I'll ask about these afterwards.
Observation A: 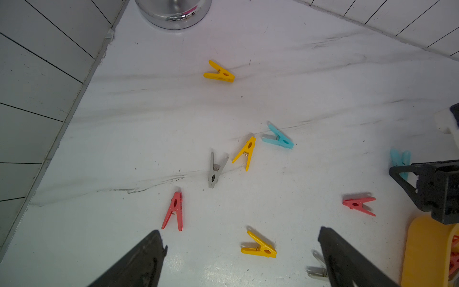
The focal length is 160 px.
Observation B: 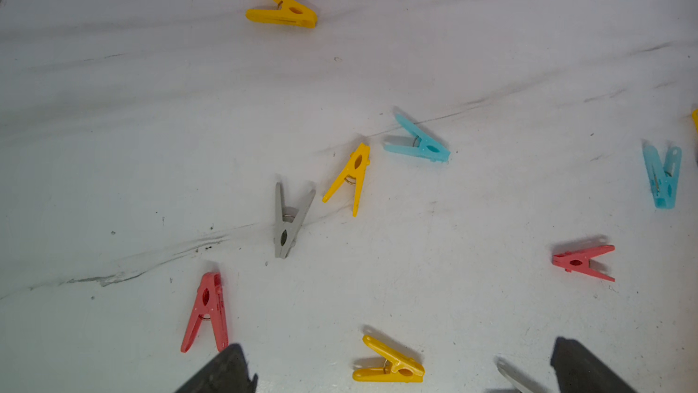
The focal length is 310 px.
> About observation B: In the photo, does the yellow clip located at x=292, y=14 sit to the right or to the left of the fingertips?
Left.
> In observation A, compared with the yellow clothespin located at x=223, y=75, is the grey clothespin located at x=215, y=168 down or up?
Down.
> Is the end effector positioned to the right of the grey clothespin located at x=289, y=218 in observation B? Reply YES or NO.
YES.
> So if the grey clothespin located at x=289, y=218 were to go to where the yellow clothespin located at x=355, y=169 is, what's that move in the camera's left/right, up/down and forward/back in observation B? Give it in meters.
0.052 m to the right, then 0.037 m up, then 0.004 m forward.
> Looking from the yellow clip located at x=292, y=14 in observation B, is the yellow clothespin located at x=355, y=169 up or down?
Down.
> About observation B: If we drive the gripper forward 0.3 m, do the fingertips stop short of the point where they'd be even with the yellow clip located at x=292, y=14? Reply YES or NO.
NO.
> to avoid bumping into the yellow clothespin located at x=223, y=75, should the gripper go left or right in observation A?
Right.
